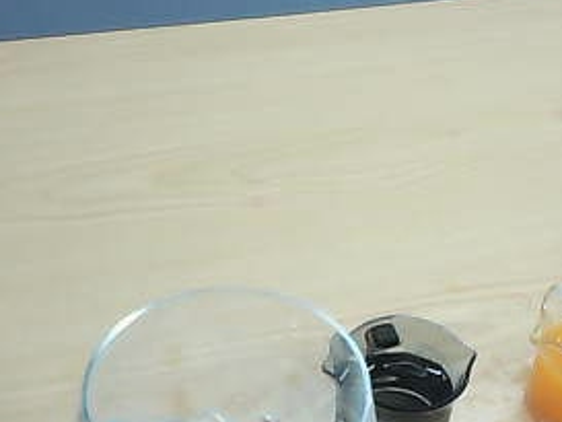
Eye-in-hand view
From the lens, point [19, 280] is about 0.53 m away.
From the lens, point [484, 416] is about 0.46 m away.
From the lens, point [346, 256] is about 0.56 m away.
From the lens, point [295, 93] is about 0.70 m away.
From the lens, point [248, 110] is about 0.68 m away.
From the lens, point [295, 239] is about 0.57 m away.
